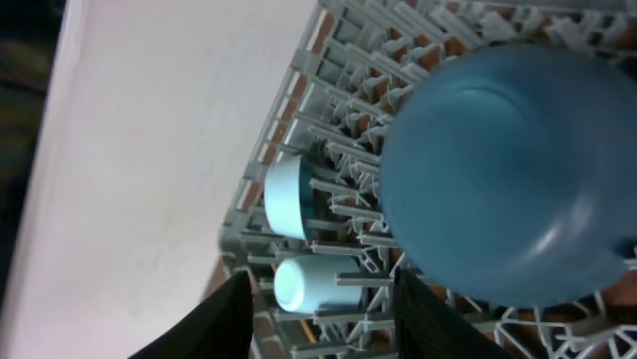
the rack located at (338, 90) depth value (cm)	47.8
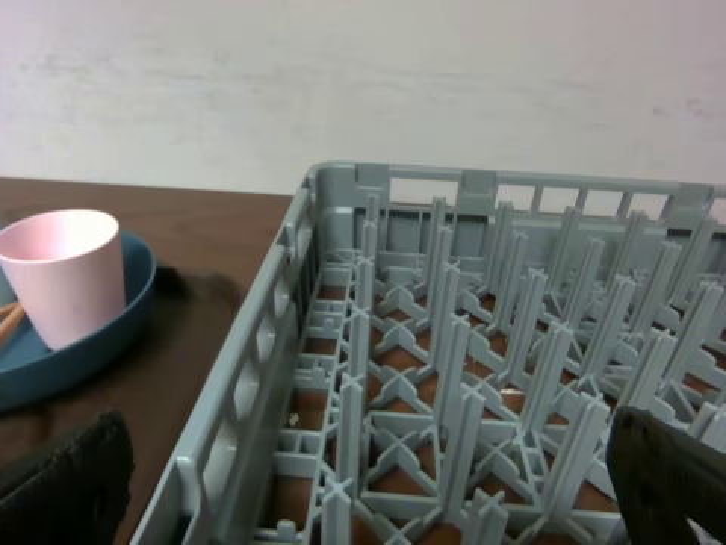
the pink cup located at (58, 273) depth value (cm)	29.2
